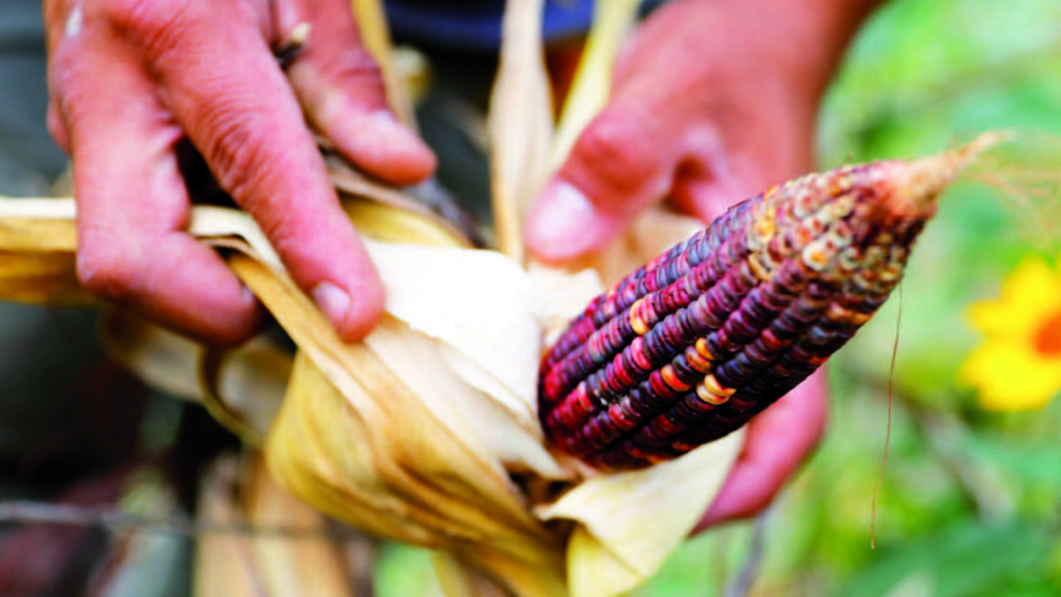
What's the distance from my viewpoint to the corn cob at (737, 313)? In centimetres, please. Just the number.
27.8
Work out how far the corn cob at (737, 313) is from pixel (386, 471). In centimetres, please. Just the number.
10.6
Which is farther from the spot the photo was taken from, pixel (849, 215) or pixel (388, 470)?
pixel (388, 470)
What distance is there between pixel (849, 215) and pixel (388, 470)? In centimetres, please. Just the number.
13.8
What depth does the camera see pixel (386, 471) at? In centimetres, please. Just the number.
33.3
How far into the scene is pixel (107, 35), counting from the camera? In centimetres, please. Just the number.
32.5
